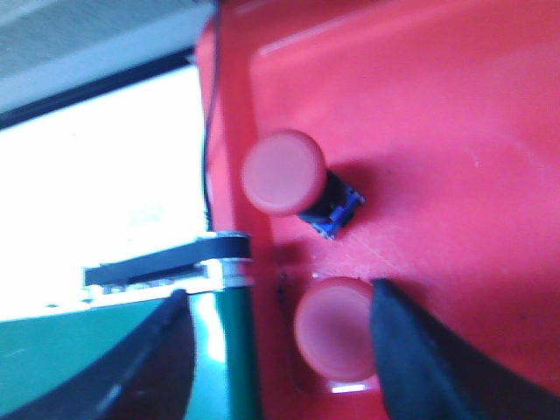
The estimated depth of pixel (239, 306) from the camera is 0.192 m.
The depth of pixel (399, 38) is 0.260 m.
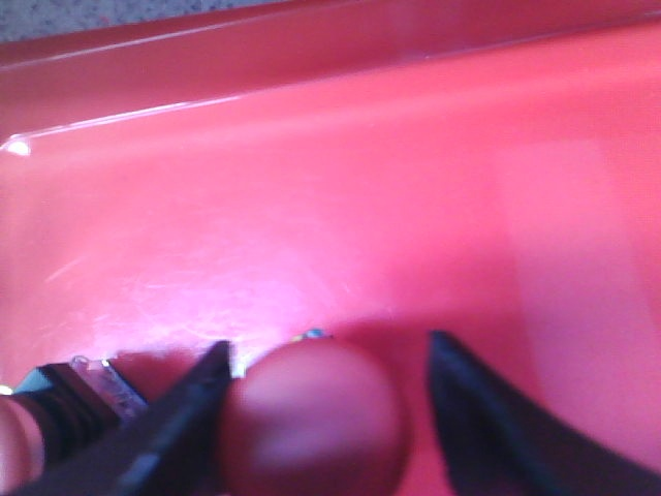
The estimated depth of pixel (73, 288) from the camera is 0.187 m.
The depth of pixel (385, 481) is 0.093 m.
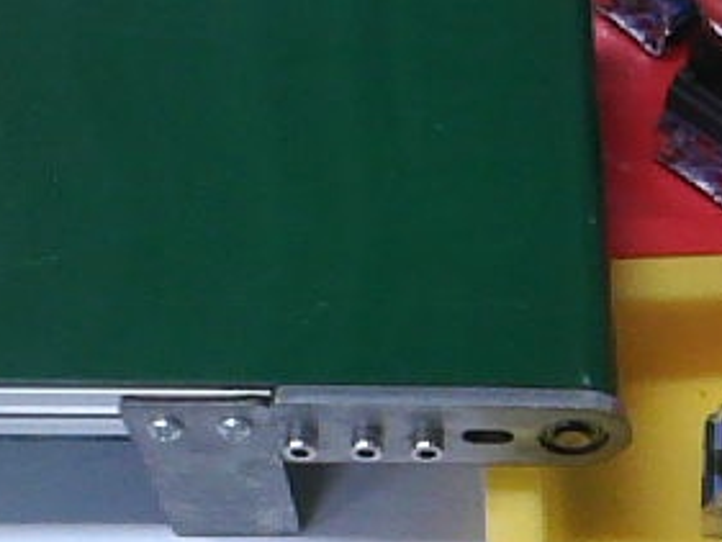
The estimated depth of pixel (430, 3) from the camera is 0.353 m.
The depth of pixel (317, 530) is 0.340 m.
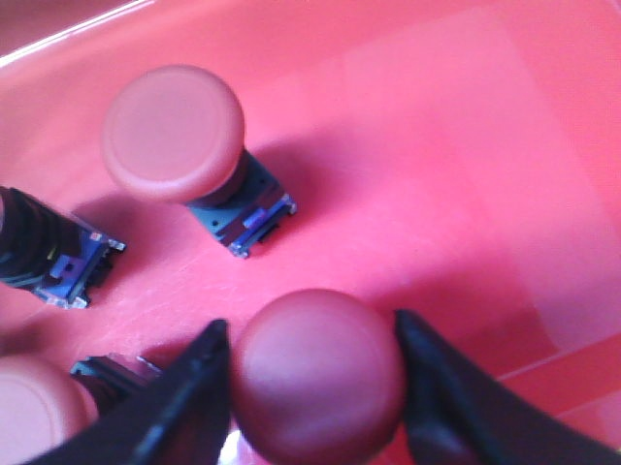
The estimated depth of pixel (310, 22) from the camera is 0.222 m.
The depth of pixel (248, 131) is 0.210 m.
